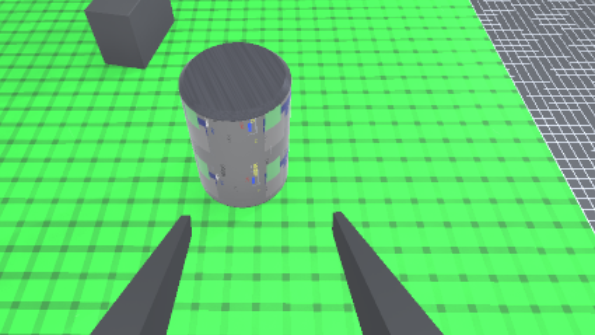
- Do you think the can located at (238, 121) or the box located at (132, 16) is closer to the camera? Return JSON.
- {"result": "can"}
- Which object has the greater depth, point (536, 206) or point (567, 119)? Return JSON.
- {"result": "point (567, 119)"}
- Figure out whether point (419, 227) or point (576, 107) is nearer the camera. Return JSON.
- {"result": "point (419, 227)"}
